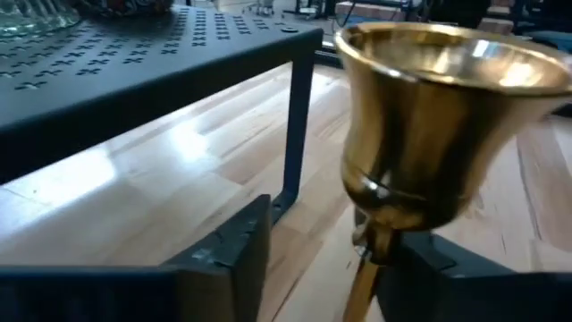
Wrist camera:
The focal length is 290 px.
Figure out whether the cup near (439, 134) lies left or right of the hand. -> Right.
